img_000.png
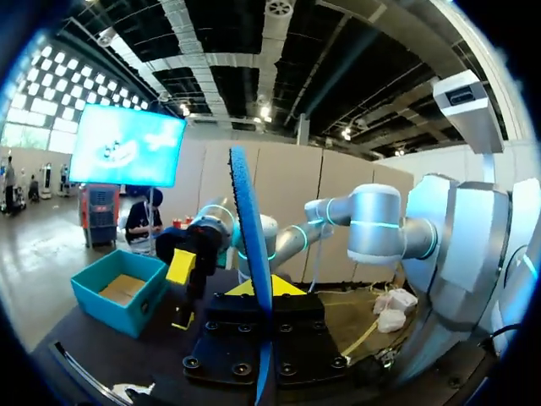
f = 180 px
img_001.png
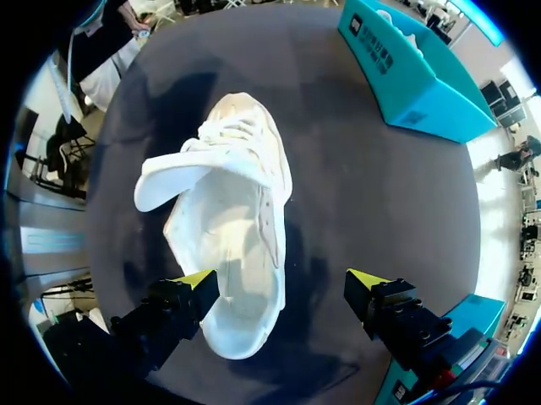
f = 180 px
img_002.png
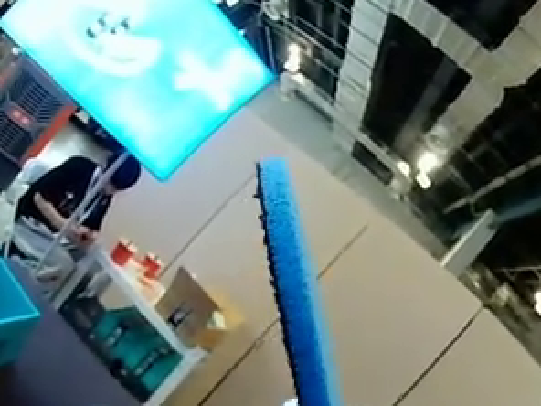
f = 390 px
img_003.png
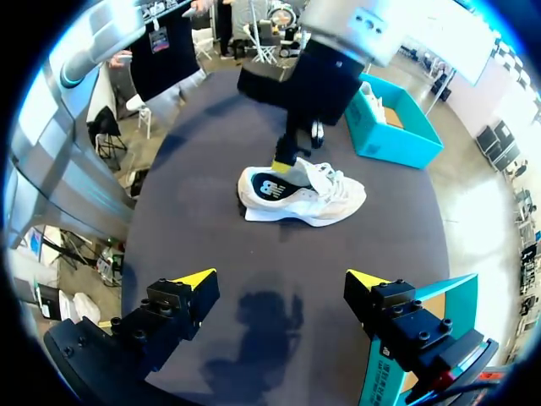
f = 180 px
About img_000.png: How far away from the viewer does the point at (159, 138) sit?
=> Roughly 4.1 ft.
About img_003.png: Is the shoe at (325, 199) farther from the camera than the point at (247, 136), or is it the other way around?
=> I think the point at (247, 136).
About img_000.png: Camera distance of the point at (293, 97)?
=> About 20.2 ft from the camera.
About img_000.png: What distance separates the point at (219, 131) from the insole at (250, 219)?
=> Somewhere around 30.5 ft.
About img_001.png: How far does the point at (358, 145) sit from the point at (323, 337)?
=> They're about 1.0 ft apart.
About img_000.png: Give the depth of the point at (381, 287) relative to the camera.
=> Maybe 7.4 ft.
